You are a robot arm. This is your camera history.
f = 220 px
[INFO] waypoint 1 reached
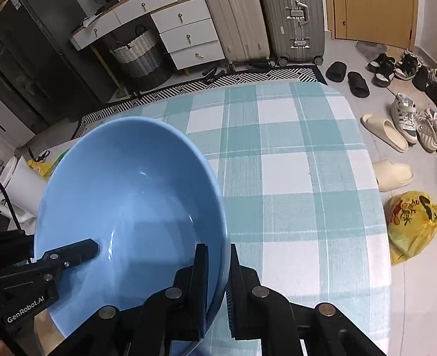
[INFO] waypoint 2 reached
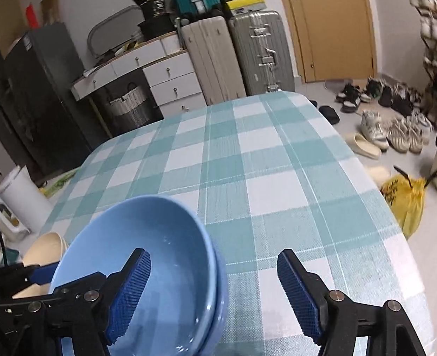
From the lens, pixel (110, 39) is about 145 cm away.
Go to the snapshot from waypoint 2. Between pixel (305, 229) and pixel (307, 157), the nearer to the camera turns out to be pixel (305, 229).
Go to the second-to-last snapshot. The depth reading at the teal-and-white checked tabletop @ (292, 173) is 33 cm.
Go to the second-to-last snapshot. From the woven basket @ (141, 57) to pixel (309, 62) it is 115 cm.
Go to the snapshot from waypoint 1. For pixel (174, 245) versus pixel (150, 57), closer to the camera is pixel (174, 245).
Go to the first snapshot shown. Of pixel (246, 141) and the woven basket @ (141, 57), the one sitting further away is the woven basket @ (141, 57).
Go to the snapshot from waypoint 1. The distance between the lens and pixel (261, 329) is 6 cm.
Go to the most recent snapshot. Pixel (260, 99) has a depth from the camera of 56 cm.
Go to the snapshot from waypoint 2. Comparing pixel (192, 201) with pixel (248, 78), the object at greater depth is pixel (248, 78).
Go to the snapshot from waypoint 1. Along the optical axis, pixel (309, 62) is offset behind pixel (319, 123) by 84 cm.
